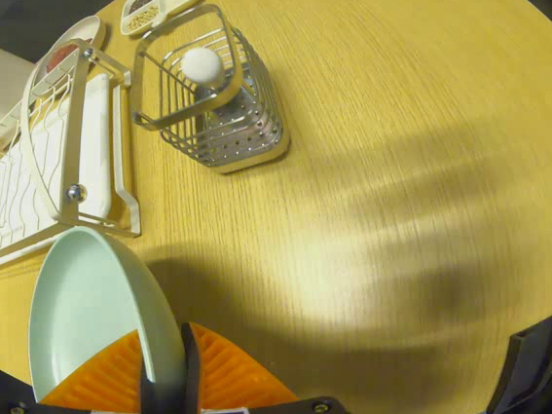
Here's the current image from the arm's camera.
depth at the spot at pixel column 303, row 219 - 8.6 inches
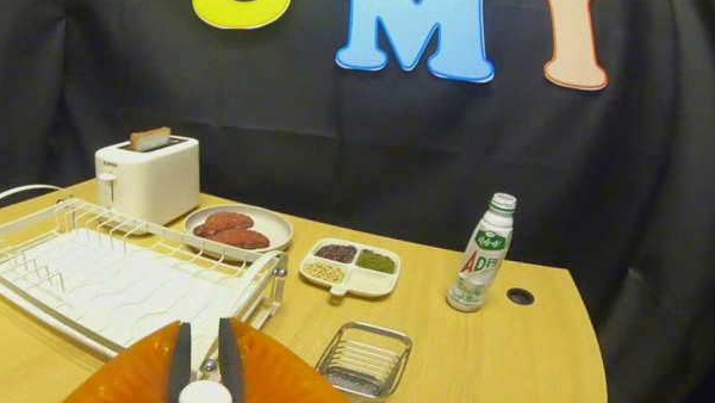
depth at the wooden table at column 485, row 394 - 15.6 inches
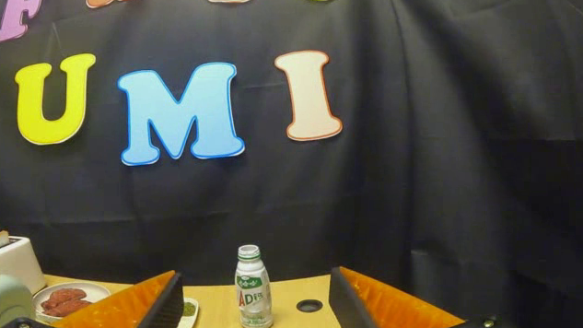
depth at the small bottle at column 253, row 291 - 18.1 inches
